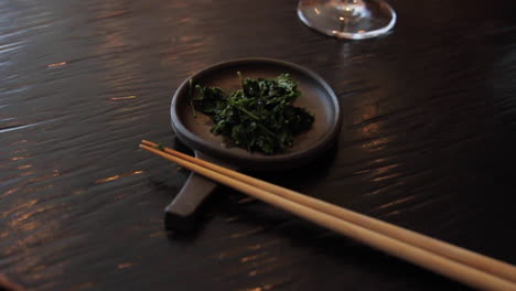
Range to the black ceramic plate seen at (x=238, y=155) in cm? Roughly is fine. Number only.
39
